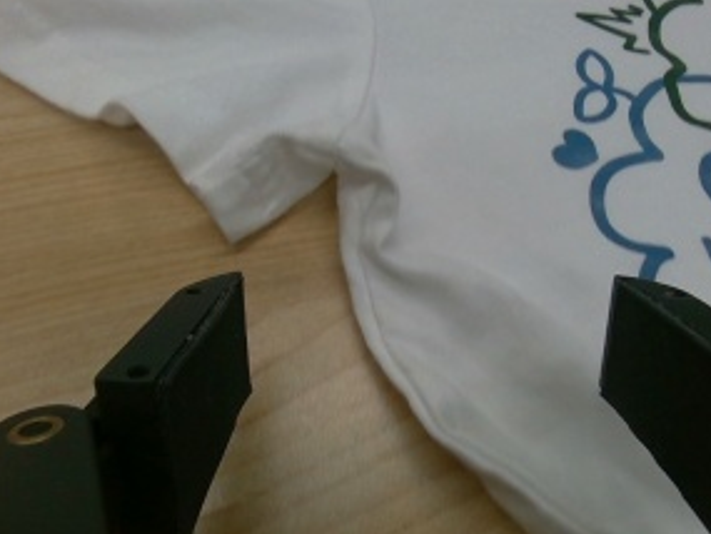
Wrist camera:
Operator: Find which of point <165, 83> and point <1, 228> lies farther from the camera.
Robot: point <165, 83>
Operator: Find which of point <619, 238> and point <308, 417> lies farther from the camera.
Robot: point <619, 238>
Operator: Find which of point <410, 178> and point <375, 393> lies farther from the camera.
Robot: point <410, 178>
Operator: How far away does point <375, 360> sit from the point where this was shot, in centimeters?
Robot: 11.9
